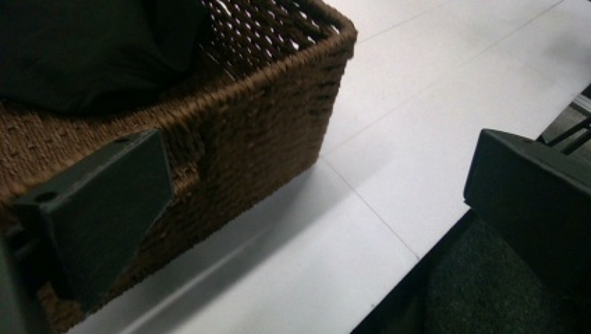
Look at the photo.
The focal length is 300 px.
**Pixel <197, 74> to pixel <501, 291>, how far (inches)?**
12.8 in.

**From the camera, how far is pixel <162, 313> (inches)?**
6.9 in.

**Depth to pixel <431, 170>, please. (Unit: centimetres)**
26.0 cm.

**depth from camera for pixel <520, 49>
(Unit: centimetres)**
38.6 cm.

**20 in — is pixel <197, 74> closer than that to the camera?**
Yes.

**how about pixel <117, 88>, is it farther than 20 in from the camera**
No.

